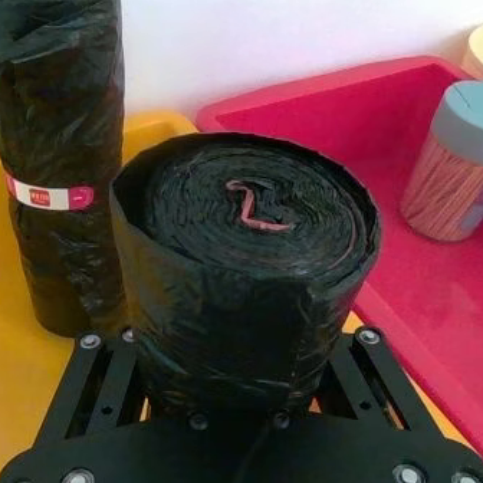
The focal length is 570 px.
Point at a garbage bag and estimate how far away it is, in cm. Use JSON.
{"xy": [237, 252], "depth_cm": 10.3}
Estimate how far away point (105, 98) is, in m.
0.195
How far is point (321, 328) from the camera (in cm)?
10.4
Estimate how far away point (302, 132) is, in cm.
35.0
